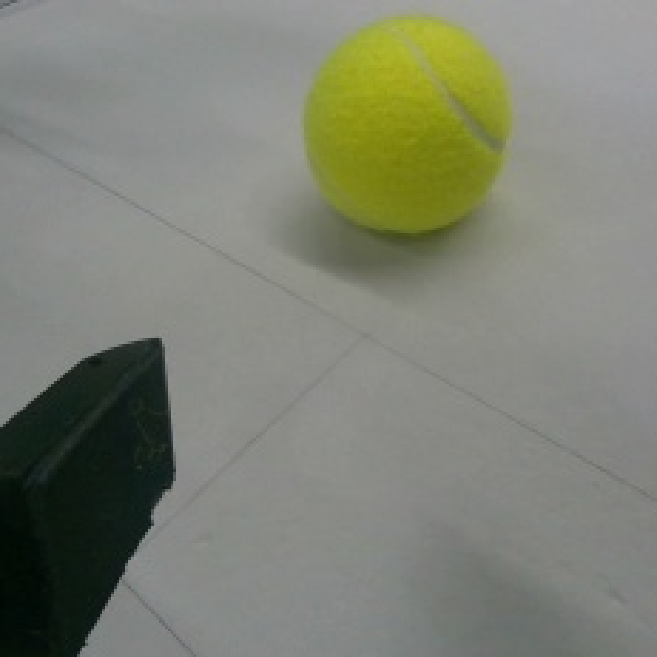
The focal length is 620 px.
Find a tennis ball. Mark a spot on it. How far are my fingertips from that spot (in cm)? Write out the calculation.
Where the fingertips would meet: at (417, 376), depth ≈ 11.2 cm
Tennis ball: at (408, 112), depth ≈ 17.3 cm
Forward = object depth - fingertip depth = 17.3 - 11.2 = 6.1 cm
Right of the fingertips ≈ 0.2 cm
Down from the fingertips ≈ -7.0 cm
Distance = √(forward² + right² + down²) = √(6.1² + 0.2² + (-7.0)²) = 9.3 cm
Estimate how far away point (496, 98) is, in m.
0.183
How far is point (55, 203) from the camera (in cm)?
24.6
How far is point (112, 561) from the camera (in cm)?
7.4
